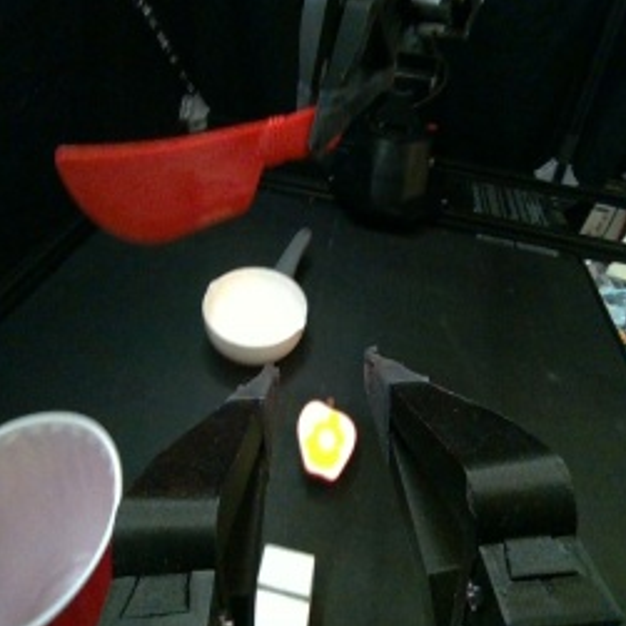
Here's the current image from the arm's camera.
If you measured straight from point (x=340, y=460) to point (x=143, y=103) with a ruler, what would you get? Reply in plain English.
The distance separating point (x=340, y=460) and point (x=143, y=103) is roughly 0.729 m.
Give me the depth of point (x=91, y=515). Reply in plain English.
As far as I can tell, point (x=91, y=515) is 0.268 m from the camera.
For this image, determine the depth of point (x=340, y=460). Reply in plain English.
As far as I can tell, point (x=340, y=460) is 0.348 m from the camera.
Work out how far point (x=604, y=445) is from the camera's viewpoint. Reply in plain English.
From where the picture was taken, point (x=604, y=445) is about 0.429 m away.
